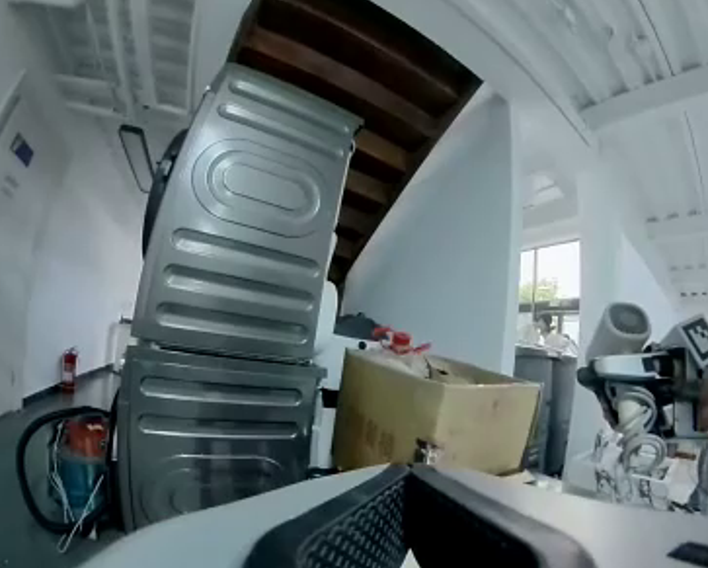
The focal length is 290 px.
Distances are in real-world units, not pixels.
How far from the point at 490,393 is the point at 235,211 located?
0.884 m

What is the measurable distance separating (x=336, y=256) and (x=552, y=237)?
2636mm

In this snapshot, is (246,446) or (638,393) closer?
(638,393)

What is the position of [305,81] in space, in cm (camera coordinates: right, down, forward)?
(-29.4, -110.9, 148.8)

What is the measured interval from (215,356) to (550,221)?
3607 mm

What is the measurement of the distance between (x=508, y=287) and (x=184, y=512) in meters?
1.423

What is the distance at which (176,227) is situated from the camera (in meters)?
0.710

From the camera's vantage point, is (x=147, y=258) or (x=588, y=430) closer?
(x=147, y=258)

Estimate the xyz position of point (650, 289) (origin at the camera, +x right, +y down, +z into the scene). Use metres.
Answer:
(4.759, -0.043, 3.350)

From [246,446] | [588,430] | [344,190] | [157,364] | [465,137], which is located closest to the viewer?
[157,364]

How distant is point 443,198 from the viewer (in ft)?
5.857

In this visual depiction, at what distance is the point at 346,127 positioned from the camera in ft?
3.158

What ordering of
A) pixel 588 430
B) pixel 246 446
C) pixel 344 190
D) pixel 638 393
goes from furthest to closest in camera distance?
1. pixel 344 190
2. pixel 588 430
3. pixel 246 446
4. pixel 638 393

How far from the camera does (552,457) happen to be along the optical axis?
4.644 feet

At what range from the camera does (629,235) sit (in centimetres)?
242.0

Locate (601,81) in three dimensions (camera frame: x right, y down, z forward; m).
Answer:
(1.462, -1.342, 1.272)

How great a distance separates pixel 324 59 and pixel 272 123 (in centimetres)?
96.9

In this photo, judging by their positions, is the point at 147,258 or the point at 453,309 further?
the point at 453,309

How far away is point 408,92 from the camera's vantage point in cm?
161.5

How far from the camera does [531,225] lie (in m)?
3.214

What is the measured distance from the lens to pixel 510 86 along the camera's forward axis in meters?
1.340

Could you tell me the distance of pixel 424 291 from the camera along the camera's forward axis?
173.1 cm

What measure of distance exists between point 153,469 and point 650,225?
4346mm
